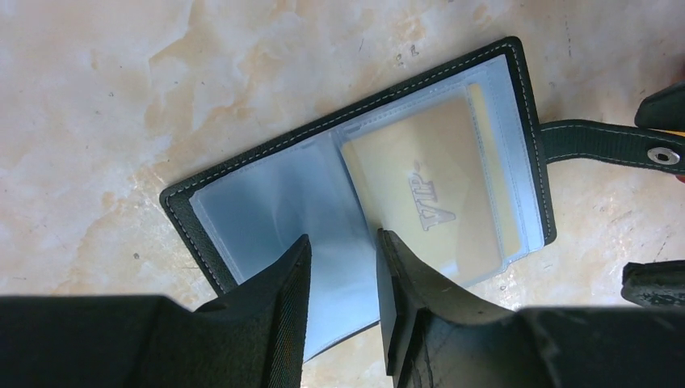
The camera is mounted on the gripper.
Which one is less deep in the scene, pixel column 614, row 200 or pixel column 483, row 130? Pixel column 483, row 130
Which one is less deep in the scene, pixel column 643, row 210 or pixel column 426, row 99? Pixel column 426, row 99
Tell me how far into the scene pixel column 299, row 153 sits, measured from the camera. 5.5 inches
